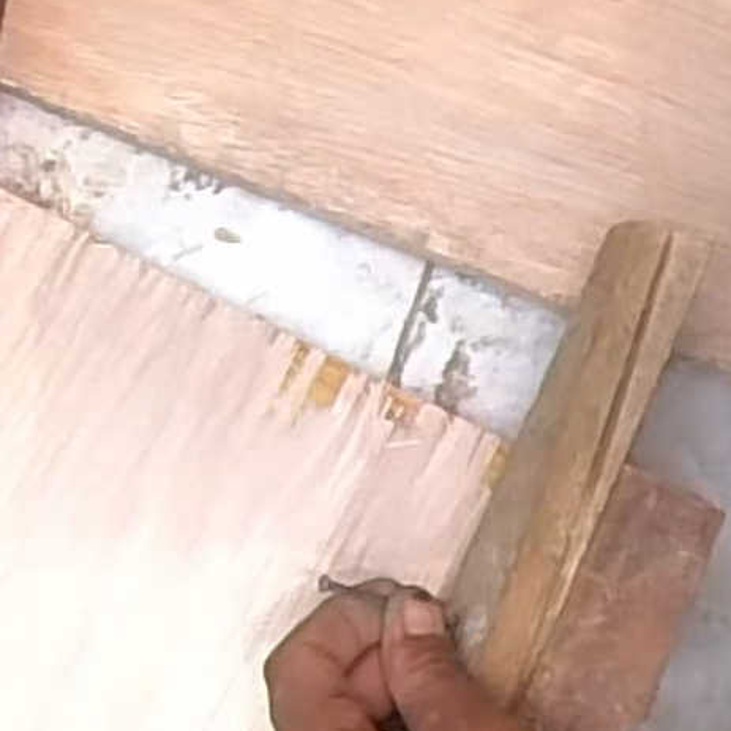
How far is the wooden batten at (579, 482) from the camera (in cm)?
39.8
